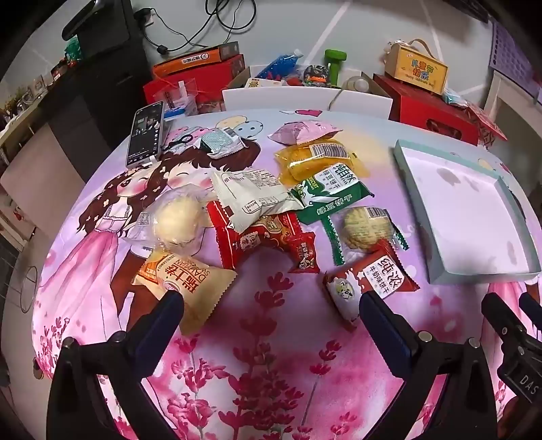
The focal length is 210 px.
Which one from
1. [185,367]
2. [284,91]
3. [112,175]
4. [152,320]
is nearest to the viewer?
[152,320]

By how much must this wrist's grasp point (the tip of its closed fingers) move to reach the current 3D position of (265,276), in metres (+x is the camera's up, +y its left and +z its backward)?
(-0.005, 0.004, -0.059)

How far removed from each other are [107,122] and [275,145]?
53.3 cm

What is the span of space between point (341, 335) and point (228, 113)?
44.2 centimetres

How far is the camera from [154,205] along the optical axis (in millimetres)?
181

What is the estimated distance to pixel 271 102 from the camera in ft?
1.351

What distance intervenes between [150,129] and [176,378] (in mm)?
411

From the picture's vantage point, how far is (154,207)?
0.591 feet

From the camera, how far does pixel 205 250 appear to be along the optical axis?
0.209 metres

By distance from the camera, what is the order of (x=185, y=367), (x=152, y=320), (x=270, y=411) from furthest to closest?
(x=185, y=367)
(x=270, y=411)
(x=152, y=320)

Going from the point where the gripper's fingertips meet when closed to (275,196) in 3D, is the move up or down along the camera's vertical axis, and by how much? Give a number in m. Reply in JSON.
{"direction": "up", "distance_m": 0.066}

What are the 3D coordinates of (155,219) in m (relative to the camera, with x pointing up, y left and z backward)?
(0.013, 0.107, -0.173)

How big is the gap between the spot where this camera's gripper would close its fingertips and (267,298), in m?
0.052

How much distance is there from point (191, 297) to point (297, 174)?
0.558 ft

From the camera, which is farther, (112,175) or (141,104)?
(141,104)

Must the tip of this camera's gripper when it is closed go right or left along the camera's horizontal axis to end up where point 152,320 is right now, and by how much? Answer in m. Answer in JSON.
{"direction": "left", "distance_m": 0.049}

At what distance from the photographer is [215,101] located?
1.716ft

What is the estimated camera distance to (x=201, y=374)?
140 mm

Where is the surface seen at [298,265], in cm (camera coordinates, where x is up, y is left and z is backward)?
(-2.8, -2.5, -17.7)

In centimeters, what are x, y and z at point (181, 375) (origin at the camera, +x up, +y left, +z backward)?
(-12.5, 7.8, -13.9)

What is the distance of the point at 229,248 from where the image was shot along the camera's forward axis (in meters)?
0.179

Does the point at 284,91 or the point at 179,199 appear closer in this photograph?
the point at 179,199

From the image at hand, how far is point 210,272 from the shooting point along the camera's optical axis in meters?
0.162

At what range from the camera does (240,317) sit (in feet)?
0.553

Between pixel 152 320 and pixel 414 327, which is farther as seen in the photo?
pixel 414 327

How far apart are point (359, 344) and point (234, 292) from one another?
0.395 ft

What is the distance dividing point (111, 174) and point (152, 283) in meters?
0.290
